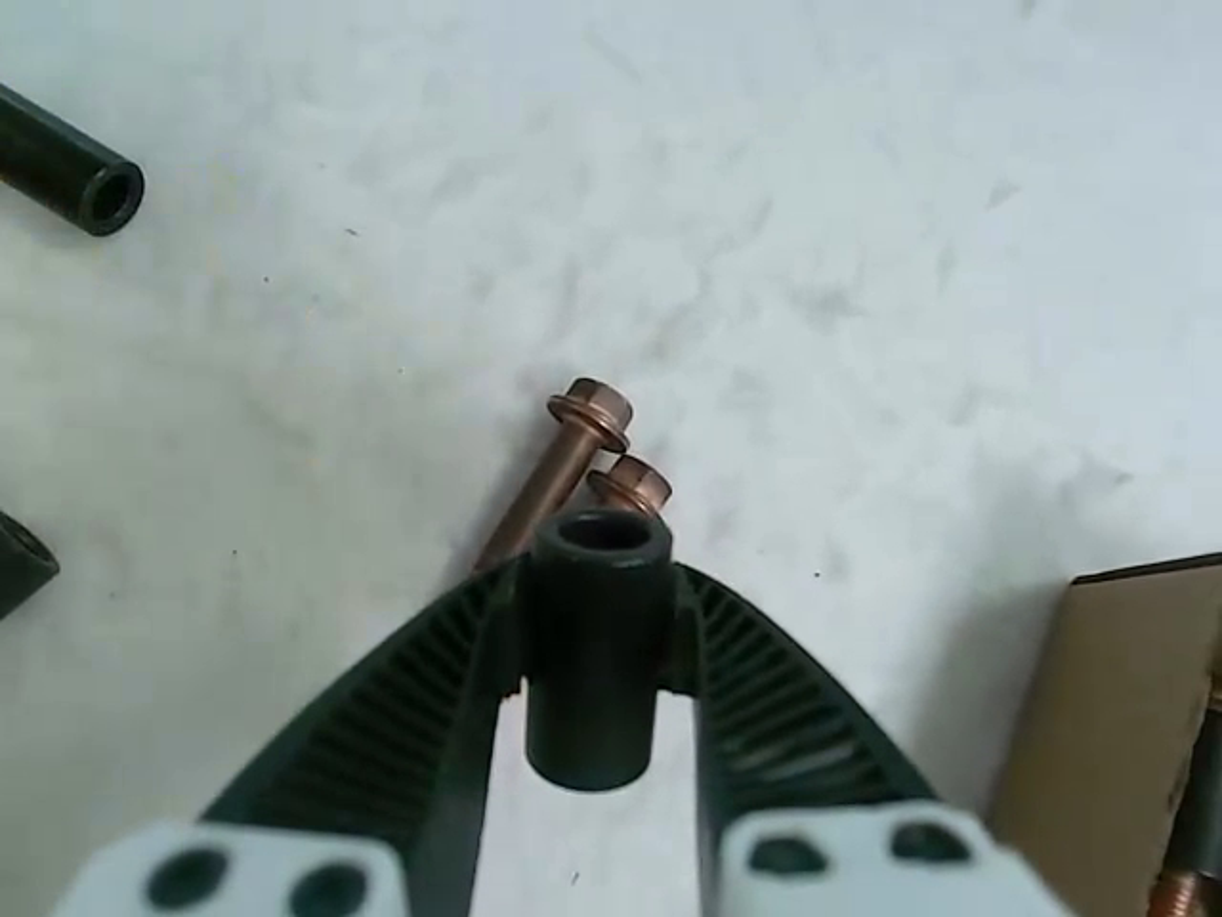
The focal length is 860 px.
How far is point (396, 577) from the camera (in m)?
0.185
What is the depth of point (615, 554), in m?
0.122
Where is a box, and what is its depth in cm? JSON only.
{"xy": [1093, 778], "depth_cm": 17.8}
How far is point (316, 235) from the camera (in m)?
0.201
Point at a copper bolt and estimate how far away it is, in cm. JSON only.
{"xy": [634, 486], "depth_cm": 18.6}
